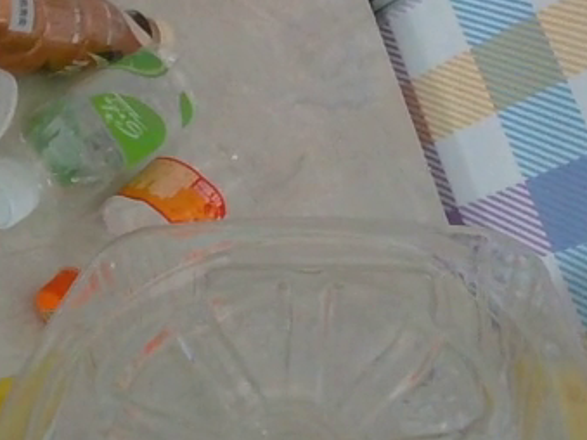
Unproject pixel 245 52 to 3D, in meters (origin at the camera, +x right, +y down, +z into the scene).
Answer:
(-0.042, -0.146, 0.581)

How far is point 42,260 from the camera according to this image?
1.204 ft

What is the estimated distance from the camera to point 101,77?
37.0 cm

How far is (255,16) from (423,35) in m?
0.323

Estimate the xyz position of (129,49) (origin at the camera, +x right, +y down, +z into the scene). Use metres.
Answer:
(-0.103, -0.107, 0.416)

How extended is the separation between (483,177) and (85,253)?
55.9 centimetres

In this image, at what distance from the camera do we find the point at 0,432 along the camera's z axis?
2.88 inches

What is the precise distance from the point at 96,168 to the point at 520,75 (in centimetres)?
59.3

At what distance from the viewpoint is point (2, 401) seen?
0.266 ft

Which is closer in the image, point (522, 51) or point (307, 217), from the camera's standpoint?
point (307, 217)

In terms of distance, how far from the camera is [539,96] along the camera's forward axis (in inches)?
30.56

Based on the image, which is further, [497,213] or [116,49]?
[497,213]

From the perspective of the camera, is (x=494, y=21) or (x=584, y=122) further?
(x=494, y=21)

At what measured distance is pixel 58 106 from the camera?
0.341m

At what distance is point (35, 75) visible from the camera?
0.373 meters

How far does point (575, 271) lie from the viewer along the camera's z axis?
2.498ft

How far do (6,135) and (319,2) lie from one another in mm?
454

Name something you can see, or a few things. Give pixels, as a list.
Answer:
- clear star-based bottle (293,420)
